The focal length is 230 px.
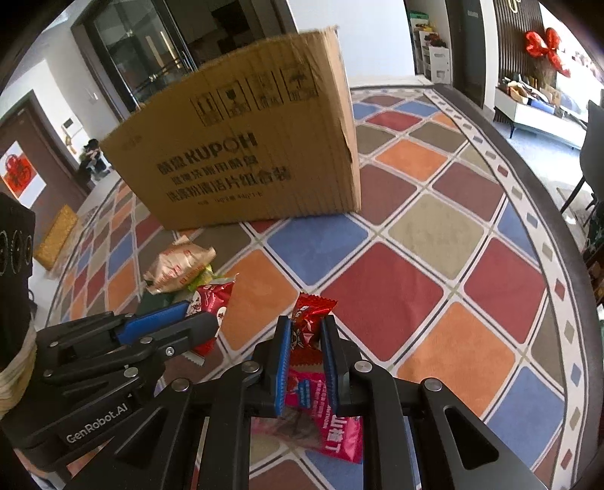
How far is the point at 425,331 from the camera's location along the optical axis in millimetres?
131

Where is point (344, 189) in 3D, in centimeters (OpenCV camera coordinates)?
(3.0, -5.4, 17.3)

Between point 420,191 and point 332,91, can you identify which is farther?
point 420,191

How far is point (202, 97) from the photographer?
11.2 centimetres

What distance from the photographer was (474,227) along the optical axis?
0.521ft

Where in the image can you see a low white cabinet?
(540, 117)

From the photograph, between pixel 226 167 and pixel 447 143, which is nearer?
pixel 226 167

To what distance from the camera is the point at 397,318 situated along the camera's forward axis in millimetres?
141

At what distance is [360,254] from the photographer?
0.176 metres

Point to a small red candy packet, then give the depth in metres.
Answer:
(310, 320), 0.115 metres

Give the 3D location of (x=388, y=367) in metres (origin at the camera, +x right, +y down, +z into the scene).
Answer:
(0.051, 0.066, 0.126)

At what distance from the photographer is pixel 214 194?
194 millimetres

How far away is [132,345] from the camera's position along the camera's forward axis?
8.0 centimetres

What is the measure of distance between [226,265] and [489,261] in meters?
0.226

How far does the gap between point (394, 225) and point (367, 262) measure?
0.042m

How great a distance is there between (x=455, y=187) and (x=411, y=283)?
4.71 inches

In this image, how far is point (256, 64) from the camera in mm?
94

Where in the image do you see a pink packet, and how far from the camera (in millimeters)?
(325,415), 104 millimeters

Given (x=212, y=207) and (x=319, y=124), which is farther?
(x=212, y=207)

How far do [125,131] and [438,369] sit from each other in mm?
292
